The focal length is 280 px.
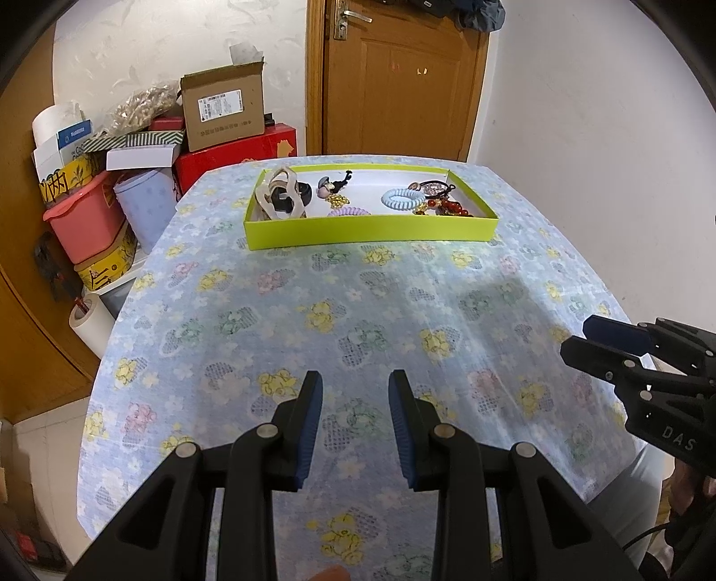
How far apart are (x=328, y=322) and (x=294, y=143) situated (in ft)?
2.657

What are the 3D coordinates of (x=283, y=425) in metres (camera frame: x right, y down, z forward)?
(-0.023, 0.039, 0.082)

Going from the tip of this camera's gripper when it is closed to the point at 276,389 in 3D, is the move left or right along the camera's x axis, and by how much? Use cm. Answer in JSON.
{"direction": "left", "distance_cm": 5.1}

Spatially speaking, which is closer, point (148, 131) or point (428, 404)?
point (428, 404)

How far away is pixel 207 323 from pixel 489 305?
0.244 meters

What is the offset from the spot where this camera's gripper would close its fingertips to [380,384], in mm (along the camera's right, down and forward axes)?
(18, 16, 46)

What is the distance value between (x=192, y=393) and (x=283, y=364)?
7.0cm

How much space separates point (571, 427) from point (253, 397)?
0.775 feet

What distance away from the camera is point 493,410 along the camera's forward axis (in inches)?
6.43

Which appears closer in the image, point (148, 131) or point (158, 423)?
point (158, 423)

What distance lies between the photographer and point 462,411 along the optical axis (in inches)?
6.44

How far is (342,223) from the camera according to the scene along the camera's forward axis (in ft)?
0.844

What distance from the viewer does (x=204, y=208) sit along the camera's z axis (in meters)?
0.331

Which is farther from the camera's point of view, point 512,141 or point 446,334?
point 512,141

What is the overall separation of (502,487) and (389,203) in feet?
1.059

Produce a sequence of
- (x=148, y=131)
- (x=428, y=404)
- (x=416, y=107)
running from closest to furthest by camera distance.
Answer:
(x=428, y=404), (x=148, y=131), (x=416, y=107)

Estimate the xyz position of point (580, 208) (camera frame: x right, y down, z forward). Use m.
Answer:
(1.037, -0.454, 0.883)

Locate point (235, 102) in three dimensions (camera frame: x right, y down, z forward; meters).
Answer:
(-0.348, -0.602, 0.586)

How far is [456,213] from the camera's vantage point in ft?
1.020

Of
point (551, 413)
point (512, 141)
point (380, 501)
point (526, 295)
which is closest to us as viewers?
point (380, 501)

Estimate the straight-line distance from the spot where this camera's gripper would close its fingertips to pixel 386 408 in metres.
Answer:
0.050

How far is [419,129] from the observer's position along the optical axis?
1.063m

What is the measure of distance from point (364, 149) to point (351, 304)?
105.3cm

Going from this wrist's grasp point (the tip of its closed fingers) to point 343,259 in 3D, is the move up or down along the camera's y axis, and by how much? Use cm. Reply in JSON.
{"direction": "up", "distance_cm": 8.0}

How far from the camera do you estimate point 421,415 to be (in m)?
0.087

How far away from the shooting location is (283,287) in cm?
23.1

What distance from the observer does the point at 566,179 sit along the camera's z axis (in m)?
0.885
